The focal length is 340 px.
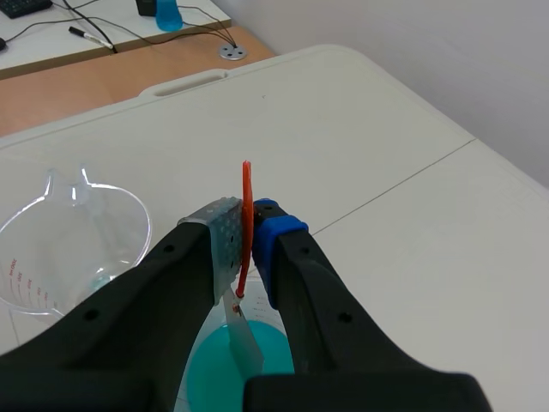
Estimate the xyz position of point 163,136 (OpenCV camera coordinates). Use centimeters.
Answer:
(-13.1, -7.7, 38.0)

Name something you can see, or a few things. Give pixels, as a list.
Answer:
- empty clear beaker (69, 241)

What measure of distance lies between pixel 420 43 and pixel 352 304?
618mm

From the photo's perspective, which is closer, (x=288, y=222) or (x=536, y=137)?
(x=288, y=222)

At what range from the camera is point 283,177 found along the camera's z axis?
0.364 m

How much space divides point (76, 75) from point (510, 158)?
0.898 m

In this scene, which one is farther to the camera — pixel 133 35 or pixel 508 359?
pixel 133 35

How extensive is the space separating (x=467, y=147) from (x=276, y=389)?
459 mm

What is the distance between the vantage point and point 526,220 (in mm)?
363

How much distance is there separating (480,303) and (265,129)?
11.33 inches

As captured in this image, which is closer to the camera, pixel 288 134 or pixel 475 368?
pixel 475 368

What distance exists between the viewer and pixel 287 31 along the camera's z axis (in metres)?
0.826

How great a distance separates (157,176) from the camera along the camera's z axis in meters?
0.347

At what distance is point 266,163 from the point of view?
372mm

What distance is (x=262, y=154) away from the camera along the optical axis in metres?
0.379

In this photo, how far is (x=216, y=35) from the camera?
92.7cm

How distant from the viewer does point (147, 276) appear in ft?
0.246

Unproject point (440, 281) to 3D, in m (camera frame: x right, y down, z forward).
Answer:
(0.150, 0.072, 0.310)
